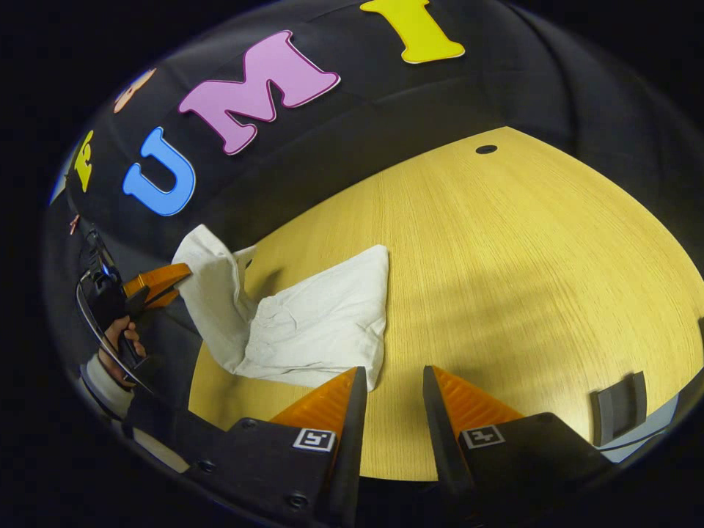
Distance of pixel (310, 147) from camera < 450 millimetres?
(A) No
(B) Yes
A
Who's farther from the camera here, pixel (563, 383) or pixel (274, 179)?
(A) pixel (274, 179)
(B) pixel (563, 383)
A
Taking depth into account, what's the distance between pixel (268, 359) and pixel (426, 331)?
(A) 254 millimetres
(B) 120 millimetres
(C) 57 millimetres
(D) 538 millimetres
A
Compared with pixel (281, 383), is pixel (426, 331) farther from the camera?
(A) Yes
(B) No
B
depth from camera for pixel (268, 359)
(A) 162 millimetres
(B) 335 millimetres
B
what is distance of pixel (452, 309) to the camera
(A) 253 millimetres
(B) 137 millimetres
A
